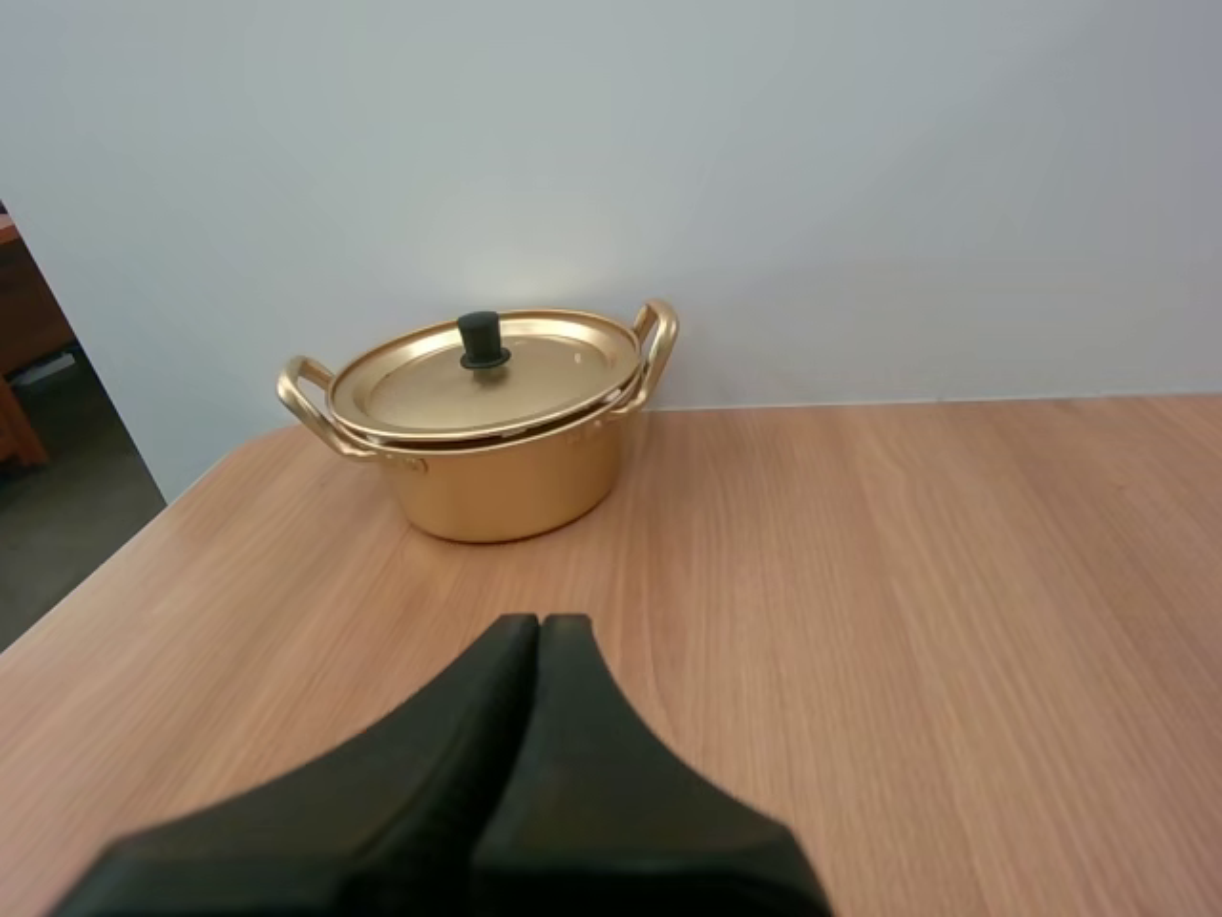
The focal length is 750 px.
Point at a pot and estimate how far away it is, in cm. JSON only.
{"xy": [506, 486], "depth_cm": 36.2}
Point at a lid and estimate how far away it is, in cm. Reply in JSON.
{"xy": [428, 377], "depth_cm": 40.3}
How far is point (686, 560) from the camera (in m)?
0.361
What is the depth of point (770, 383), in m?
0.487
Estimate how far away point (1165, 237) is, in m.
0.414
